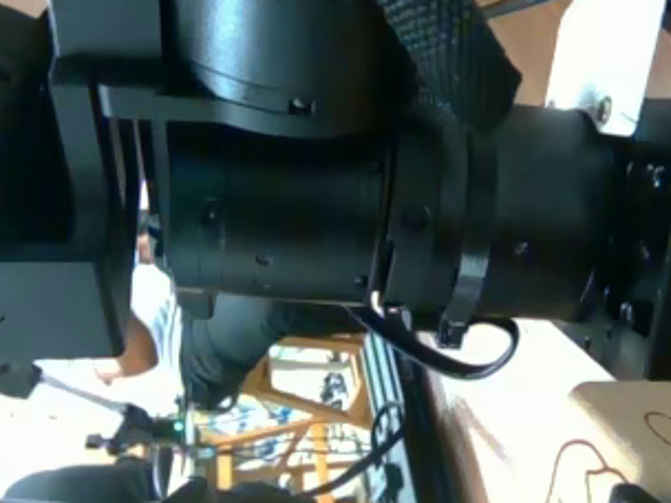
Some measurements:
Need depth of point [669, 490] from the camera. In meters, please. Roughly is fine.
0.09m
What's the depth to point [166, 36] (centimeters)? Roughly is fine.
13cm
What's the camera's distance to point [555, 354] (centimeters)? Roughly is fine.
36cm
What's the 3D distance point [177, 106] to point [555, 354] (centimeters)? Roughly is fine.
28cm
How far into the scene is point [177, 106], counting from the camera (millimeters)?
133mm
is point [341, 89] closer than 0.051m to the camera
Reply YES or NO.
NO
